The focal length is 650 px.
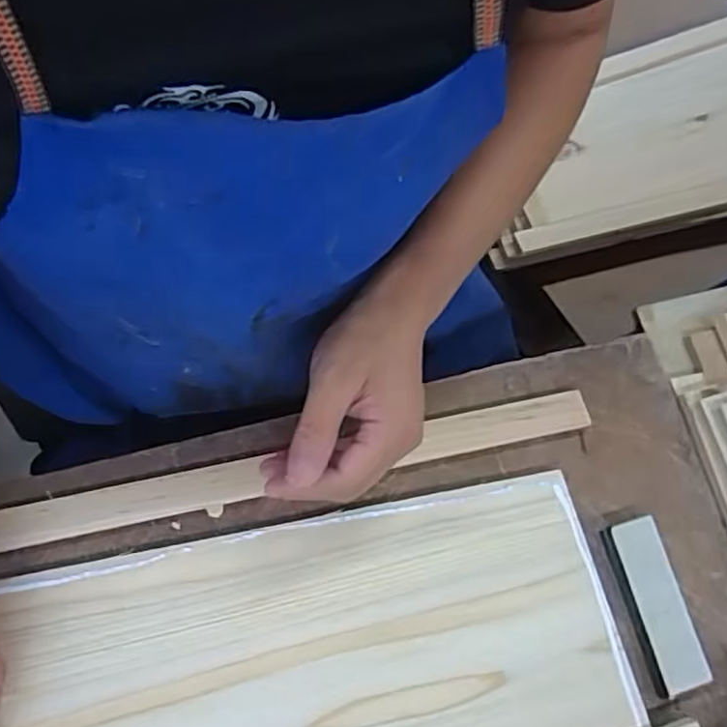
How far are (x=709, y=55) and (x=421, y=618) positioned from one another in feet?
2.972

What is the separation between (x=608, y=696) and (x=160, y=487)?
1.063 ft

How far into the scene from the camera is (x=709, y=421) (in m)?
0.487

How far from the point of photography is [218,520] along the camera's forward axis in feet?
1.412

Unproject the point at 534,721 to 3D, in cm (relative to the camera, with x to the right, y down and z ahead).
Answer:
(10.6, 22.9, 40.4)

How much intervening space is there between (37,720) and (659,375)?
1.622ft

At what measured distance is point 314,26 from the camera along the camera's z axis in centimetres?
28.2

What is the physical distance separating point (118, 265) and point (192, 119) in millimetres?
108

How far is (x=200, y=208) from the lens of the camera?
274 mm

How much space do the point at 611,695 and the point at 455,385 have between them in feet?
0.754

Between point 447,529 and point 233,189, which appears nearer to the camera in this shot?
point 233,189

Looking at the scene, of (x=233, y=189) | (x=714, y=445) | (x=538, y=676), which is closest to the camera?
(x=233, y=189)

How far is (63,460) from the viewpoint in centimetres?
54.4

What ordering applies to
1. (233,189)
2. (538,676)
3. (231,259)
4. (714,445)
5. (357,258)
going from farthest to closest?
1. (714,445)
2. (538,676)
3. (357,258)
4. (231,259)
5. (233,189)

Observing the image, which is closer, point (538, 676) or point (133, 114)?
point (133, 114)

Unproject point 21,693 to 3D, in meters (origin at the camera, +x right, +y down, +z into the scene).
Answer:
(-0.215, 0.208, 0.365)

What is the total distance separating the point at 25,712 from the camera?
36.3 centimetres

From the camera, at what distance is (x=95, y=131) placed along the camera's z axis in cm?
23.8

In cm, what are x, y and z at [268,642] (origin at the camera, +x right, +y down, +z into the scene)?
(-6.4, 18.5, 40.4)

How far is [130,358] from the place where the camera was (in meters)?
0.429

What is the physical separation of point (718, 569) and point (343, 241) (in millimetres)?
355

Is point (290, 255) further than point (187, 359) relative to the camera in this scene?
No

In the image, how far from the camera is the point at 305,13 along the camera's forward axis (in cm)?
28.1
